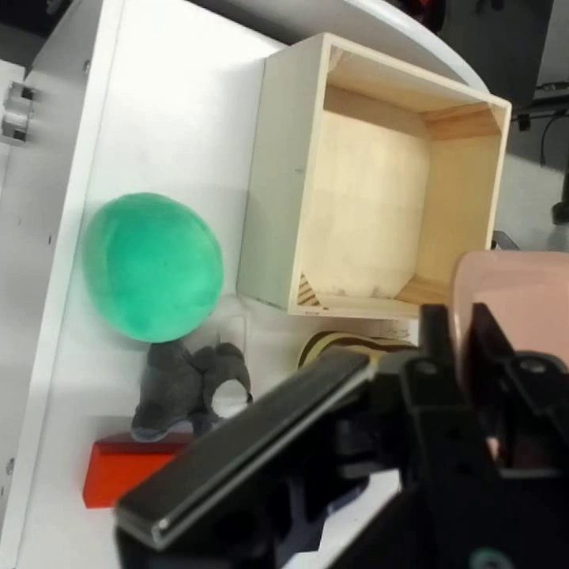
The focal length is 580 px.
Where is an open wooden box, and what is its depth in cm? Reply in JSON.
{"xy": [371, 190], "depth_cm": 37.0}
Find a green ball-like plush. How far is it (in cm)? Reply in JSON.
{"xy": [154, 265], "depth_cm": 24.3}
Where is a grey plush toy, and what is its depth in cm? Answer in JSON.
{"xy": [188, 388], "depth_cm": 29.1}
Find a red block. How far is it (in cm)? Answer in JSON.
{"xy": [126, 469], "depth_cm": 29.4}
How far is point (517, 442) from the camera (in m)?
0.122
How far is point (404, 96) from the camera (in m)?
0.344
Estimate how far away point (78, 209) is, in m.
0.272
